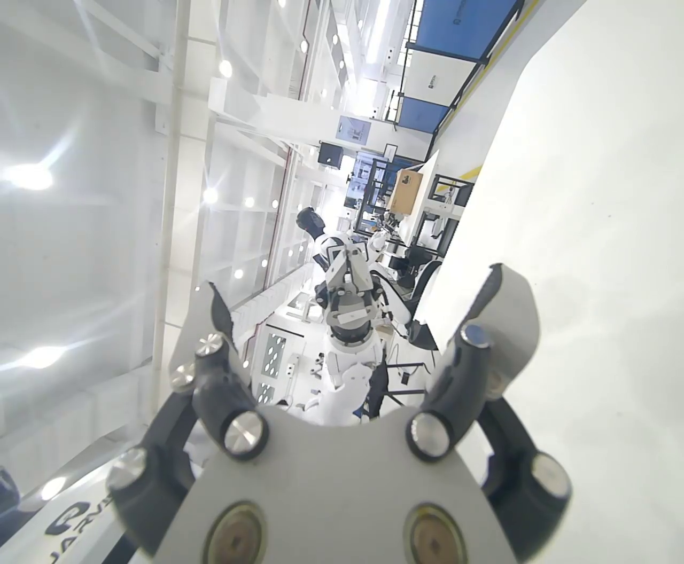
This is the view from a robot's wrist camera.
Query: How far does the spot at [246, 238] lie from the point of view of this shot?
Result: I'd say 465.4 centimetres.
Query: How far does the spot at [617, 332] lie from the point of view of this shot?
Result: I'd say 17.6 centimetres.
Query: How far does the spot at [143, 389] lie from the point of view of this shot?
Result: I'd say 367.8 centimetres.
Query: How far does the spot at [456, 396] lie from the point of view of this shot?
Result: I'd say 6.7 centimetres.
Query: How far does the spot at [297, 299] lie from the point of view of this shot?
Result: I'd say 561.7 centimetres.
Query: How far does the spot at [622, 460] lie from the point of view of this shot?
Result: I'd say 14.9 centimetres.
